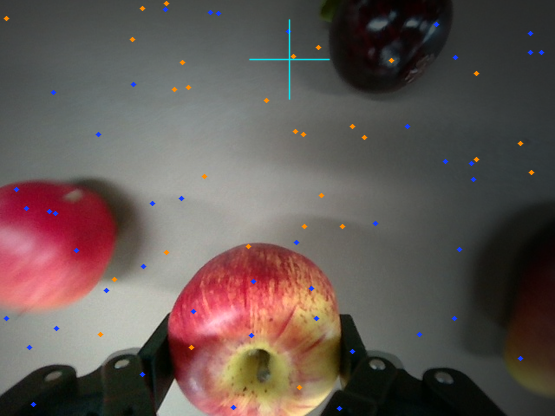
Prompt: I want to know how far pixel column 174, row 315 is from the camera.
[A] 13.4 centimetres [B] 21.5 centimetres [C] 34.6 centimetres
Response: [A]

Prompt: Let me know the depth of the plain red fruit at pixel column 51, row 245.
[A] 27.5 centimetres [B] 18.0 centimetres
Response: [B]

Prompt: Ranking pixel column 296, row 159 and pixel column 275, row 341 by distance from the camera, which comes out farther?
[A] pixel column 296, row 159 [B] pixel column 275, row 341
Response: [A]

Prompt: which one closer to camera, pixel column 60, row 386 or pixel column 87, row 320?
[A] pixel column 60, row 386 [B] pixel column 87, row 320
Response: [A]

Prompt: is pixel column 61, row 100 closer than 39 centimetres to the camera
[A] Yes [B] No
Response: [A]

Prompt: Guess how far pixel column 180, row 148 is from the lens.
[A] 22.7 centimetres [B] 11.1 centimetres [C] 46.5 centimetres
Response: [A]

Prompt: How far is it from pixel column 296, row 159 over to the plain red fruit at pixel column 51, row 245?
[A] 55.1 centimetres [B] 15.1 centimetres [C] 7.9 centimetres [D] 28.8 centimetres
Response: [B]

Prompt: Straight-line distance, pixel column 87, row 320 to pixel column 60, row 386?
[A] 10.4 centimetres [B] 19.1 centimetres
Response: [B]

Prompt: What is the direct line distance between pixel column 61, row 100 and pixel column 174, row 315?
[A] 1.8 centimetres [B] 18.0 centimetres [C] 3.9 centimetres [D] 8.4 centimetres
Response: [B]

